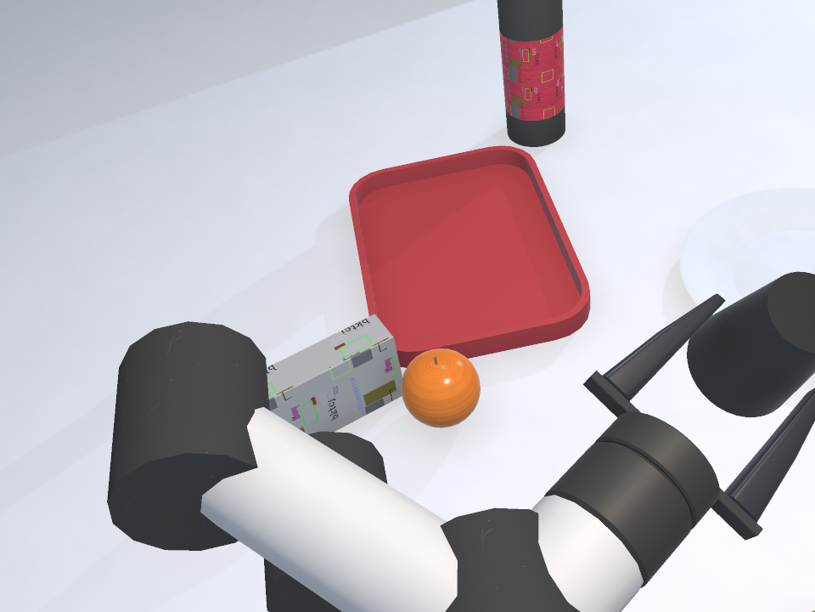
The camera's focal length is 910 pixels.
> Which of the spot at (525, 99) and the cup near (757, 348) is at the front, depth-wise?
cup near (757, 348)
> Give me the range from the camera to the spot at (368, 430). In m, please. No need to be exact.
0.89
> Calculate the distance from the cup near (757, 348) to the tray near (467, 255). In m, please. No need to be exact.
0.53
> So how far away from us is the tray near (467, 255) in this picture? In m, please. No need to be exact.
1.04
> depth from camera for the spot at (185, 124)
In m, please. No need to be exact.
1.34
